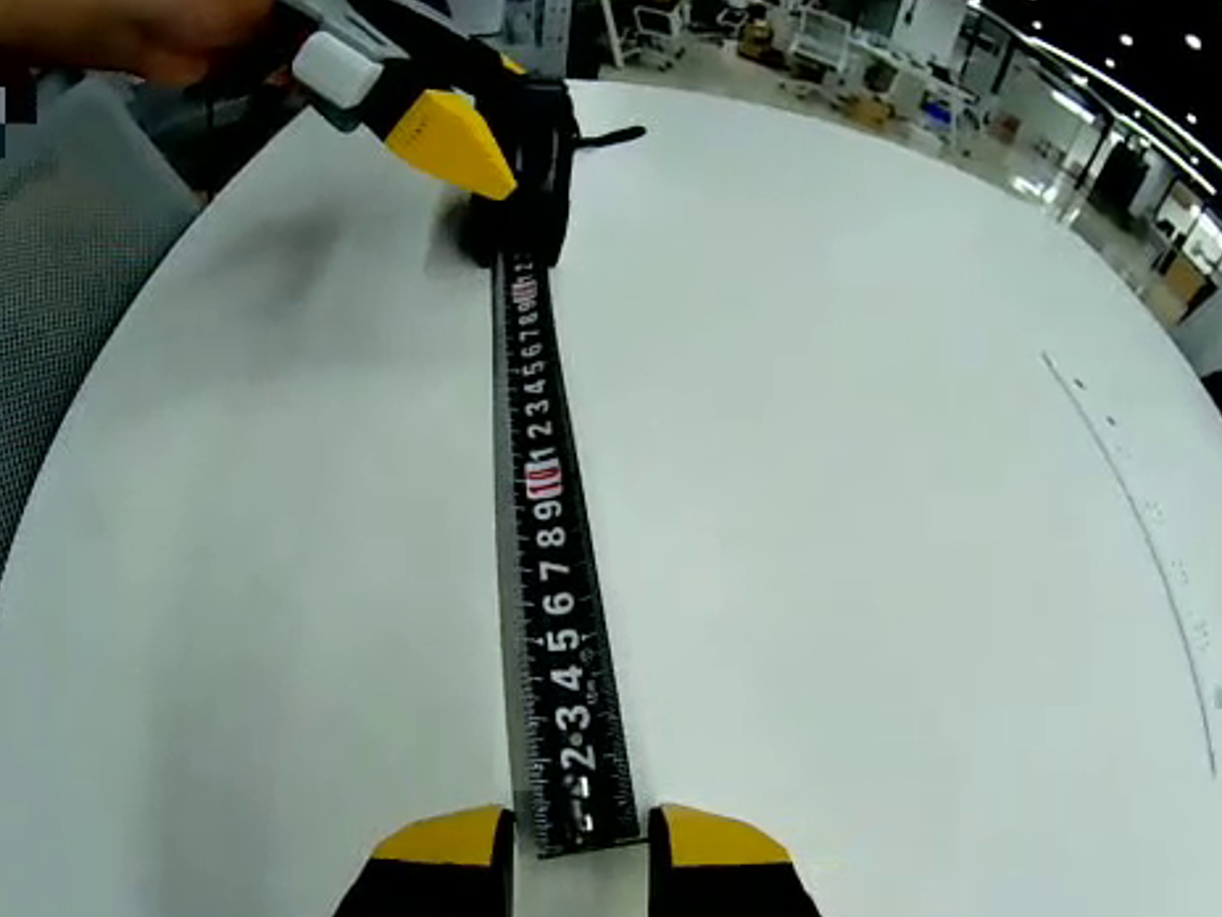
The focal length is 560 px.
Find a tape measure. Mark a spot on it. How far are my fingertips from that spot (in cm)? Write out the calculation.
Where the fingertips would meet: at (603, 789), depth ≈ 12.5 cm
Tape measure: at (562, 681), depth ≈ 13.1 cm
Forward = object depth - fingertip depth = 13.1 - 12.5 = 0.6 cm
Right of the fingertips ≈ -1.0 cm
Down from the fingertips ≈ -2.6 cm
Total distance = √(forward² + right² + down²) = √(0.6² + (-1.0)² + (-2.6)²) = 2.8 cm
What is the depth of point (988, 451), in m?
0.21
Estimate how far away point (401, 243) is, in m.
0.24
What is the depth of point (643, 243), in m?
0.25
